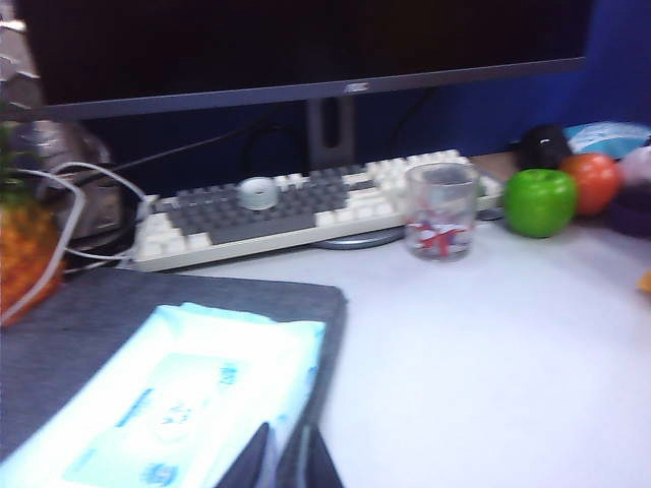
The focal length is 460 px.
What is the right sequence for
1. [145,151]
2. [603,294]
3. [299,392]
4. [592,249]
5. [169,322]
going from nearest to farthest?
[299,392] < [169,322] < [603,294] < [592,249] < [145,151]

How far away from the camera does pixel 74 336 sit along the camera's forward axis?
1.239 feet

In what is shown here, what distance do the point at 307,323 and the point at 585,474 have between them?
19.0cm

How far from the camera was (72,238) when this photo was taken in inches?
20.23

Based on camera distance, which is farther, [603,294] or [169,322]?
[603,294]

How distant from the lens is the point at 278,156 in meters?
0.669

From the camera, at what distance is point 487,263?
50.0 cm

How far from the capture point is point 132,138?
0.603 meters

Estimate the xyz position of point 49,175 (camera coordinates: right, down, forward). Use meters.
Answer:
(-0.279, -0.069, 0.455)

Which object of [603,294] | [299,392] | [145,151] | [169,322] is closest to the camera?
[299,392]

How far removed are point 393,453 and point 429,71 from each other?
422 mm

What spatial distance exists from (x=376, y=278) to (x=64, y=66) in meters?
0.362

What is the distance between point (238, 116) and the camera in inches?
24.73

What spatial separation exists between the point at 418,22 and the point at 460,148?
0.891ft

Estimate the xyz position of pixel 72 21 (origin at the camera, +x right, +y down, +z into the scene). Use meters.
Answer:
(-0.236, -0.202, 0.418)

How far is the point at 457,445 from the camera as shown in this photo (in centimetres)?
29.4

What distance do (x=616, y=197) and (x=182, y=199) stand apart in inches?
20.67

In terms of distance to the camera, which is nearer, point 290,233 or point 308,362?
point 308,362

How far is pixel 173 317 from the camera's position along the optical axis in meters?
0.321

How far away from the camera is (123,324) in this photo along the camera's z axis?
390 mm

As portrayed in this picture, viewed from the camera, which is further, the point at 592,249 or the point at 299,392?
the point at 592,249

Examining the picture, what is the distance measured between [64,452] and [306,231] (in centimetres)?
34.0

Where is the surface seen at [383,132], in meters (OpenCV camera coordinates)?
(0.074, -0.168, 0.690)
